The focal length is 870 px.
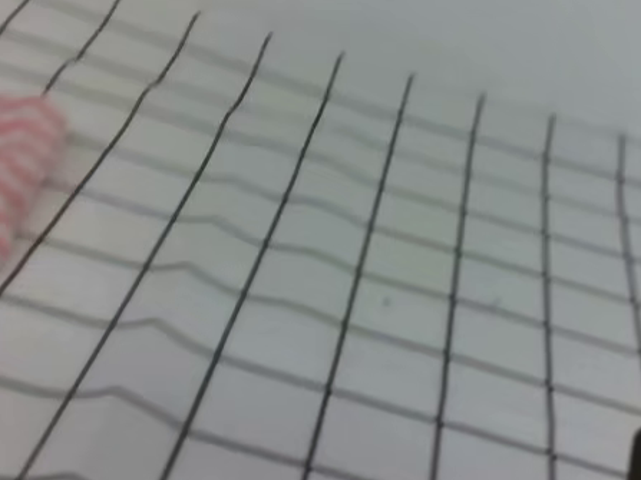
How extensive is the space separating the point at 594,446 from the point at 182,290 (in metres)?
0.193

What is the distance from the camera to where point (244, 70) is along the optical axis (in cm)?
55.4

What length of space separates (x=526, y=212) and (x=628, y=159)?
119mm

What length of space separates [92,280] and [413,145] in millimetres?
232

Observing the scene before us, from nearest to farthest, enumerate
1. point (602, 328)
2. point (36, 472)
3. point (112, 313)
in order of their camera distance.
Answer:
point (36, 472), point (112, 313), point (602, 328)

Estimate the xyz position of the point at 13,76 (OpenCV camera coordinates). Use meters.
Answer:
(-0.169, -0.090, 0.489)

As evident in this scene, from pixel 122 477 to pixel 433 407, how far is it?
0.134 metres

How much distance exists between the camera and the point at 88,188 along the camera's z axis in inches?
16.93

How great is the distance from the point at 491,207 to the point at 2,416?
0.295 metres

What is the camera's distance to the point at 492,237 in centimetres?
48.0

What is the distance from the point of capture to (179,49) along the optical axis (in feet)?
1.824

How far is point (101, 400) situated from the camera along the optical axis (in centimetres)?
33.3

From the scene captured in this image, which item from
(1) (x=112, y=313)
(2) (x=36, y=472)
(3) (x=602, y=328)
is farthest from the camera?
(3) (x=602, y=328)

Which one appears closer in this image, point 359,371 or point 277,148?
point 359,371

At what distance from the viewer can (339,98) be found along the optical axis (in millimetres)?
558

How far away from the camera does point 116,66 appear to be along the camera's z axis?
1.719 ft

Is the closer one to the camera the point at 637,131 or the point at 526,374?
the point at 526,374

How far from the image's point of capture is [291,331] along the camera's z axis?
1.270 ft

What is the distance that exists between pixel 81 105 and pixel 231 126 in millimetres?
83

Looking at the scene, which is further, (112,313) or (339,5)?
(339,5)

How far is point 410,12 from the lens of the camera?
0.570 meters

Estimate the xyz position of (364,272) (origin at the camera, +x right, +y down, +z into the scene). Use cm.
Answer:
(2.2, 1.6, 43.1)

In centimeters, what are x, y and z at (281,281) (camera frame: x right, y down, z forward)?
(-1.8, 2.0, 41.2)
